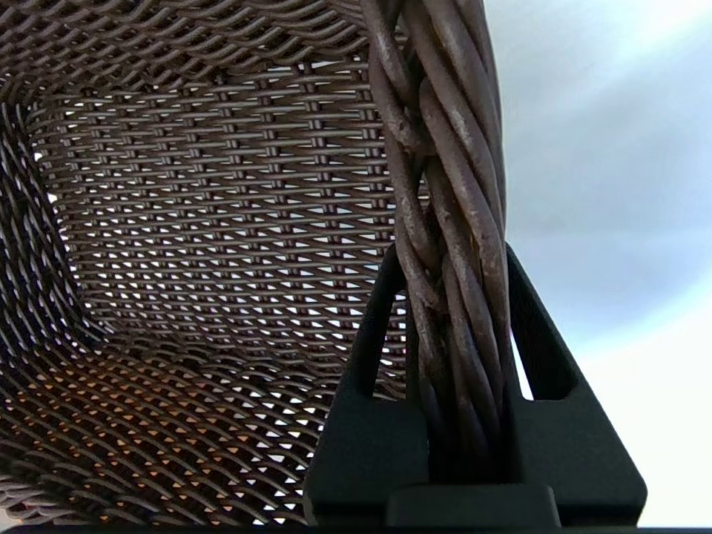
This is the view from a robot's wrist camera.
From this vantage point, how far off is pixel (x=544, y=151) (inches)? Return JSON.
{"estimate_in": 10.9}

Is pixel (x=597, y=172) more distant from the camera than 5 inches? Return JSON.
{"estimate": true}

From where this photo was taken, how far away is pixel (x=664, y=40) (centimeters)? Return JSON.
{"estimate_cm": 24.5}

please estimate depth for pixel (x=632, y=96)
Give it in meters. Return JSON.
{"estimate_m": 0.258}

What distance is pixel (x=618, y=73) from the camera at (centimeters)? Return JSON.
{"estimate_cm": 25.5}

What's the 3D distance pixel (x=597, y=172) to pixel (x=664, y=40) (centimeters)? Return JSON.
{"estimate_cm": 7.5}

